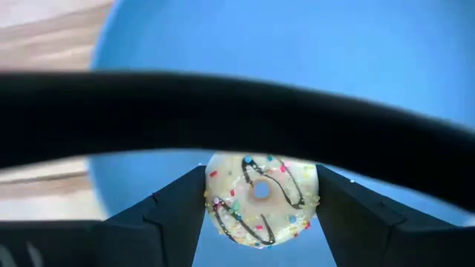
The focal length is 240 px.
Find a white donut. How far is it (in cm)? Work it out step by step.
Position in the image: (260, 200)
Edge pixels: (258, 248), (264, 155)
Size in the image = √((264 − 258)² + (248 − 155)²) = 93 px
Physical size ≈ 3.5 cm
Depth = focal length × physical size ÷ size in the image = 240 × 3.5 ÷ 93 = 9.0 cm
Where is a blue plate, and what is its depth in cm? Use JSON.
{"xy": [371, 67], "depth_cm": 11.9}
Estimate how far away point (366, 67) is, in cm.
11.9
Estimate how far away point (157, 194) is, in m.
0.076
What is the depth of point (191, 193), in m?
0.081
